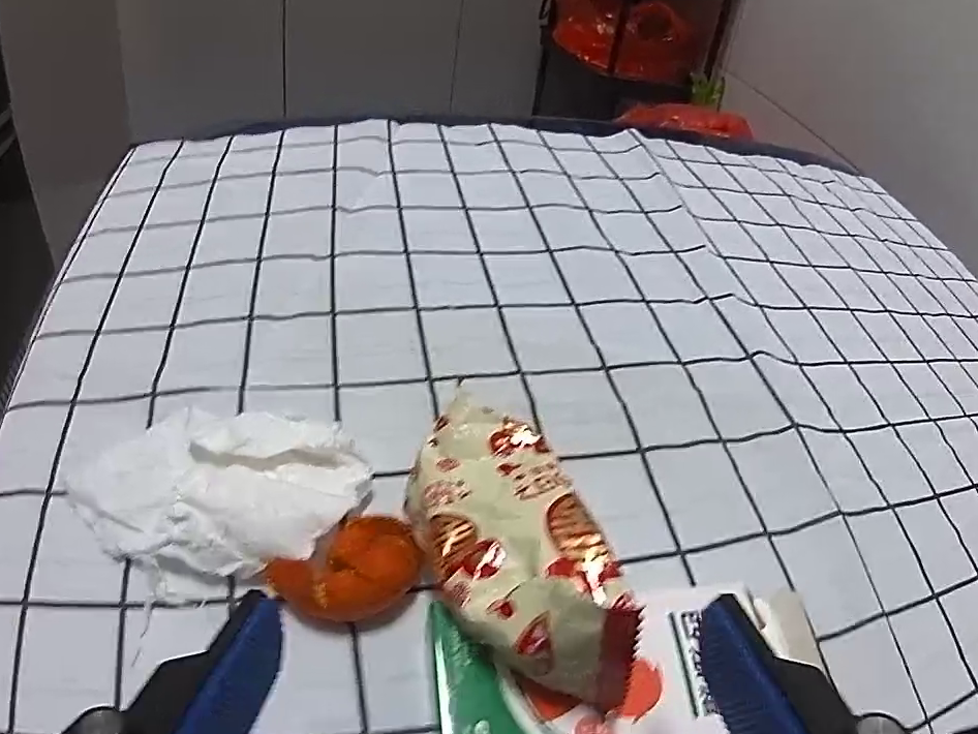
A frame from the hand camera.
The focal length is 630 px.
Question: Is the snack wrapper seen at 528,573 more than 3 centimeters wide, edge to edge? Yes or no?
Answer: Yes.

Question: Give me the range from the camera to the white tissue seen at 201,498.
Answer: Depth: 19 centimeters.

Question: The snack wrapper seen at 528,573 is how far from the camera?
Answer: I'd say 16 centimeters.

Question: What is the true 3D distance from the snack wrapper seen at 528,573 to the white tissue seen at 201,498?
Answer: Roughly 11 centimeters.

